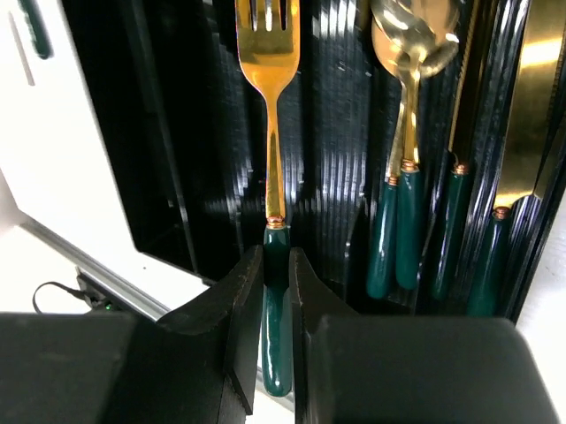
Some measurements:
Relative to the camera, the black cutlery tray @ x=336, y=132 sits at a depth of two hundred nine millimetres.
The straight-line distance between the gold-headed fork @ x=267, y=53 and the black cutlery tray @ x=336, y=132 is eighty-seven millimetres.
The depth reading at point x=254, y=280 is one hundred seven millimetres.
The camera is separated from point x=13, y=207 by six hundred thirty-two millimetres.
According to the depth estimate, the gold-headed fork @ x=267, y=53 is one hundred thirty-one millimetres from the camera.
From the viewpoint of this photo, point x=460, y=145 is one hundred sixty-nine millimetres away.
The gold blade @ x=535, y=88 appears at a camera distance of one hundred forty-four millimetres.
